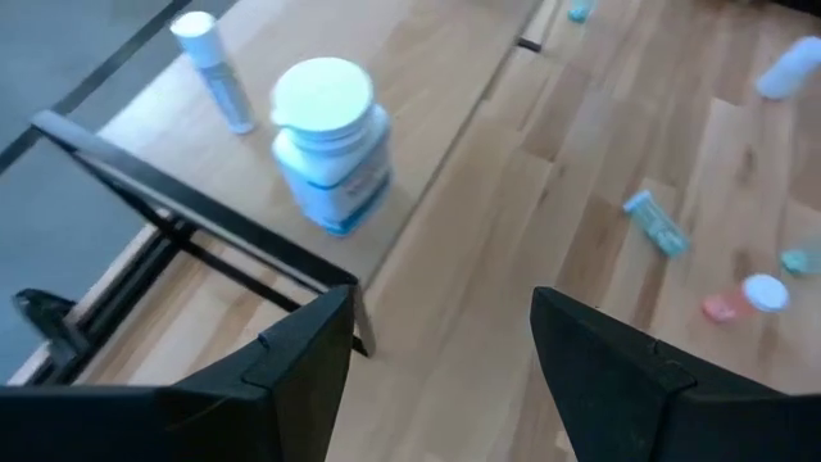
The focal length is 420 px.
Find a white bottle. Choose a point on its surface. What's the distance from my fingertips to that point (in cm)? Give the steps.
Where the fingertips would meet: pixel (451, 307), depth ~ 11.0 cm
White bottle: pixel (329, 148), depth ~ 16.5 cm
Forward = object depth - fingertip depth = 16.5 - 11.0 = 5.5 cm
Right of the fingertips ~ -4.4 cm
Down from the fingertips ~ -5.3 cm
Total distance = sqrt(forward**2 + right**2 + down**2) = sqrt(5.5**2 + (-4.4)**2 + (-5.3)**2) = 8.8 cm
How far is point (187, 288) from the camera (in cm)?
36.8
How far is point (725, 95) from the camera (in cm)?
47.4
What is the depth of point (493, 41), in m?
0.295
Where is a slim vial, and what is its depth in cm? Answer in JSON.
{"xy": [195, 32], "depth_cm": 19.4}
